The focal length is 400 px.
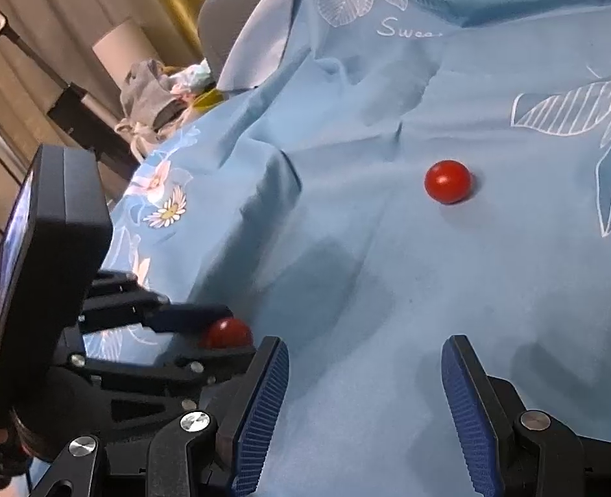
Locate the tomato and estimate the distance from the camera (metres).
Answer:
(227, 331), 0.229 metres

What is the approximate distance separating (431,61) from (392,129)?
0.16 meters

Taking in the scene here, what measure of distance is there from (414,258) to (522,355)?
89 mm

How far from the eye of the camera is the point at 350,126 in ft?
0.98

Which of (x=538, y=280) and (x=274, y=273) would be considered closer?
(x=538, y=280)

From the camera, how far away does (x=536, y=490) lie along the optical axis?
0.05 m

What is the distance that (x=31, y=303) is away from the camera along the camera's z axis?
0.11 m

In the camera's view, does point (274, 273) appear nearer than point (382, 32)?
Yes

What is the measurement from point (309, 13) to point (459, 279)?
0.45 m

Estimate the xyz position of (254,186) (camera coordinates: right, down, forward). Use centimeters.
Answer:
(-4.0, -4.8, 30.8)

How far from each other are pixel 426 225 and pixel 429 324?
0.07 m

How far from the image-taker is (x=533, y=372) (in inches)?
5.71

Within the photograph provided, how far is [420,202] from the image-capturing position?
25.2 cm

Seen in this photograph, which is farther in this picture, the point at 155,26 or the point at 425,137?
the point at 155,26

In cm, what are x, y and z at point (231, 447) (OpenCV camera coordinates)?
(-1.6, 4.0, 7.4)

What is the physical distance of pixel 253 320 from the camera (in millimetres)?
259

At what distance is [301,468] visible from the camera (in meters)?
0.17

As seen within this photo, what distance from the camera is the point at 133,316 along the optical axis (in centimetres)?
21.7
